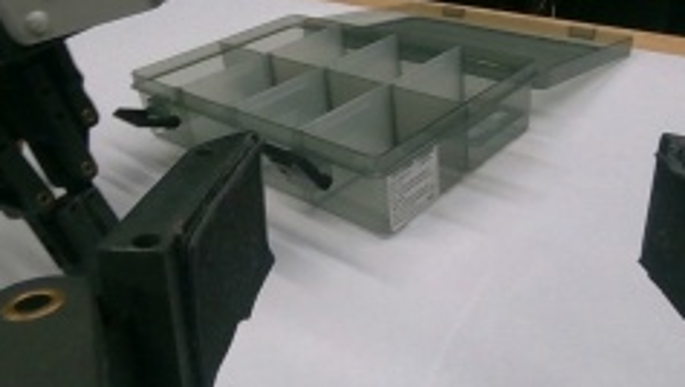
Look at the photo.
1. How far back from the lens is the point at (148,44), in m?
0.560 meters
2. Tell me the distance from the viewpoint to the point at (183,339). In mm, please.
76 millimeters
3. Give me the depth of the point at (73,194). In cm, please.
26.2 centimeters
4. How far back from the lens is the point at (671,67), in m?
0.393 meters
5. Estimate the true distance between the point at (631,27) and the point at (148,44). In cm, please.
151.7 centimeters
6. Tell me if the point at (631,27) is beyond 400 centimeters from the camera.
no
